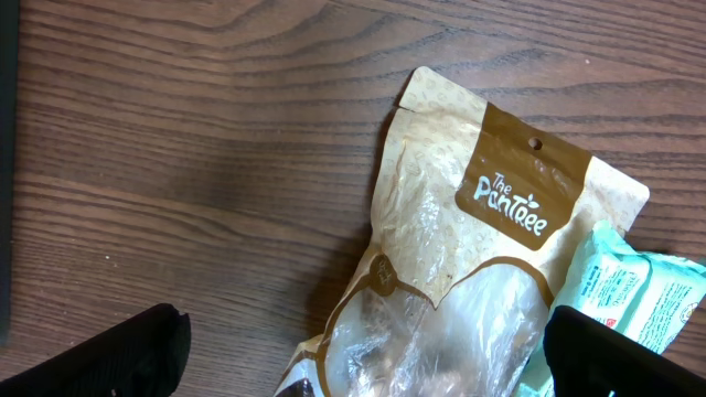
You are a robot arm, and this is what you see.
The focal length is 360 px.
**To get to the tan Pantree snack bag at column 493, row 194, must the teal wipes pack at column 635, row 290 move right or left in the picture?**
left

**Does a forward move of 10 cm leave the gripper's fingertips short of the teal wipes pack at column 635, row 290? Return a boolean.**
False

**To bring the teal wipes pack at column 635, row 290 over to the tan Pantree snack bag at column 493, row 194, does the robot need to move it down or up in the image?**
up

